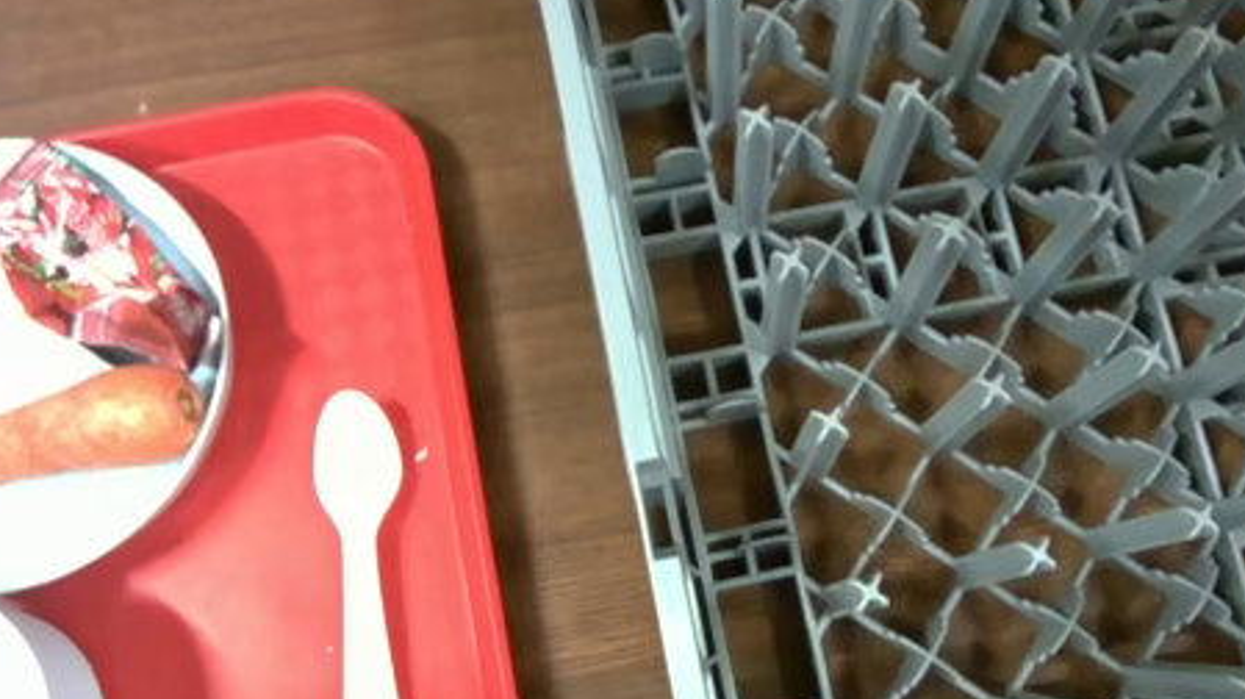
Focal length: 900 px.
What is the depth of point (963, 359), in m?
0.359
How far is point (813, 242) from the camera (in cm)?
35.5
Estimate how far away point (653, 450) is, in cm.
26.5
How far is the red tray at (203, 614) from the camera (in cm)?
36.1
